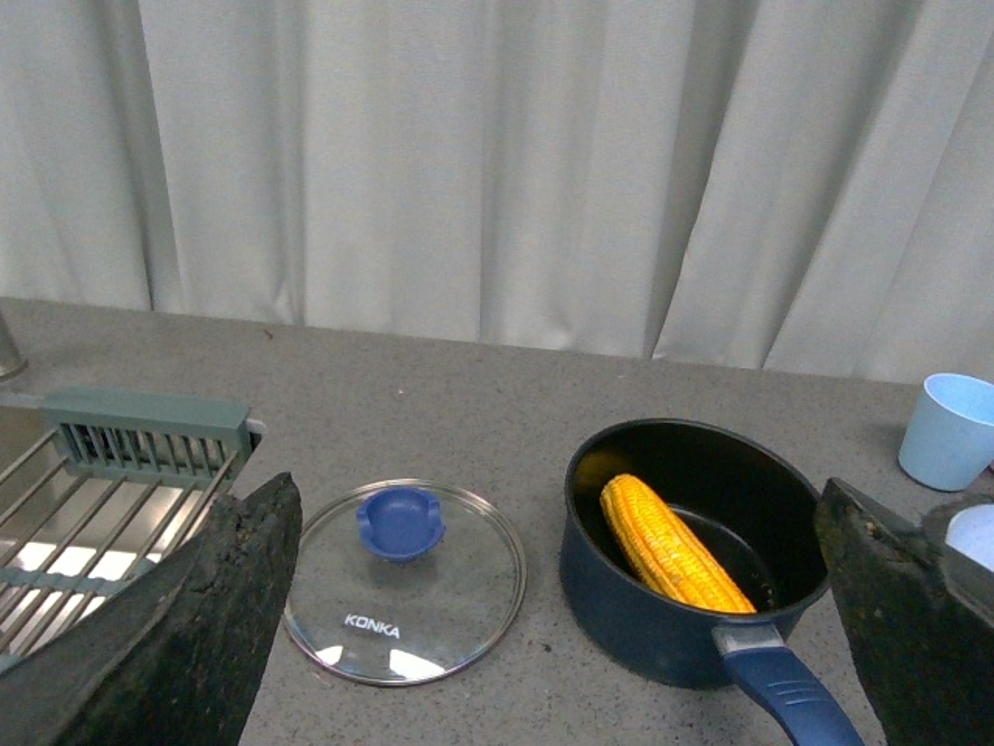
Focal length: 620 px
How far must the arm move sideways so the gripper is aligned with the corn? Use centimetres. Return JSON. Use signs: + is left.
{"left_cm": -9.8}
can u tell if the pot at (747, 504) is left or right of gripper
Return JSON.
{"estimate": "right"}
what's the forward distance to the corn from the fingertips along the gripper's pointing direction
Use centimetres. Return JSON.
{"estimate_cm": 19.4}
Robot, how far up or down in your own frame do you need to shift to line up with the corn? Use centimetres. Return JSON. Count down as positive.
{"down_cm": 21.6}
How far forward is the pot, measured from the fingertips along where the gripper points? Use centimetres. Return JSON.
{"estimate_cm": 26.9}
